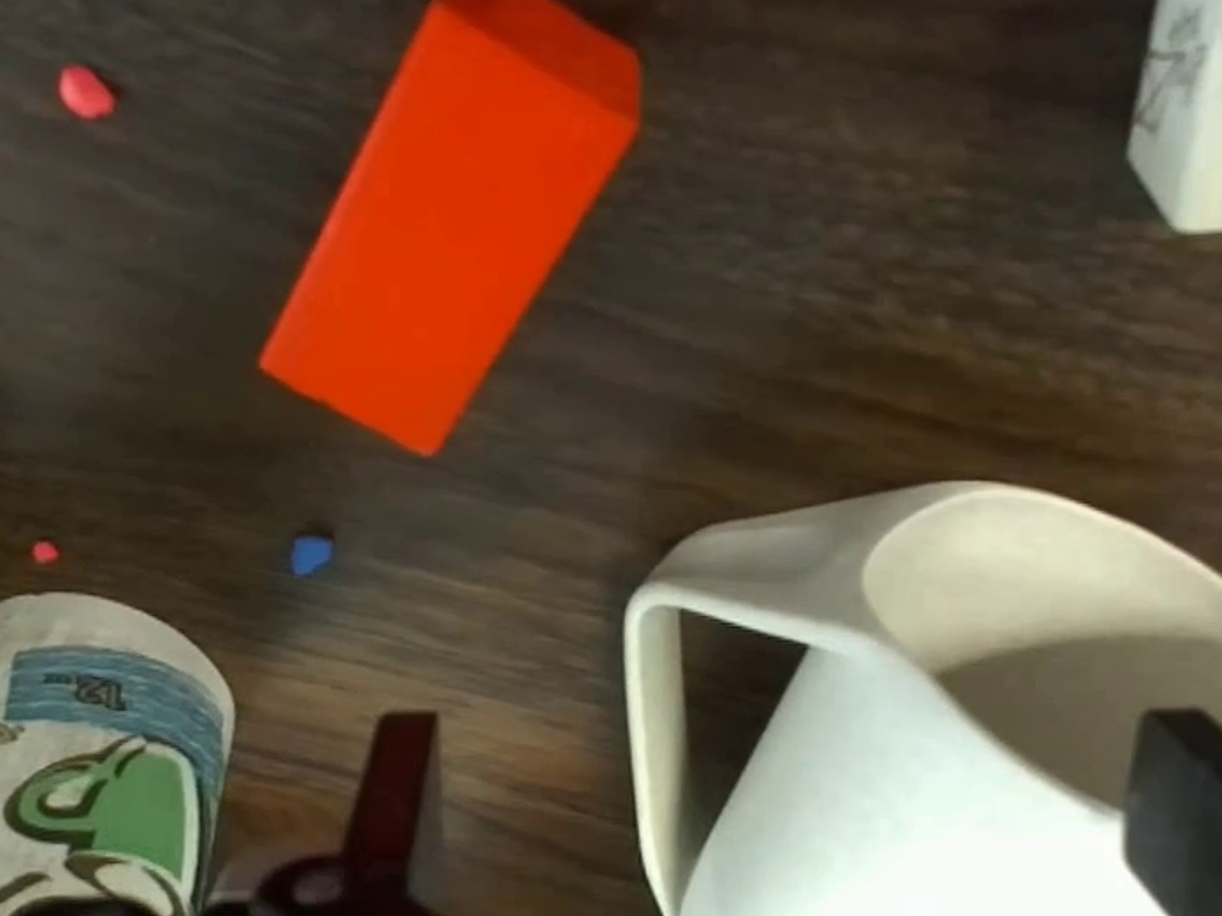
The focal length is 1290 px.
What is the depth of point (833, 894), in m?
0.204
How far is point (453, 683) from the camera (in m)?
0.265
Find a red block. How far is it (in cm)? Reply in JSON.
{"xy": [497, 141], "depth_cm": 16.1}
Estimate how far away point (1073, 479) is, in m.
0.224
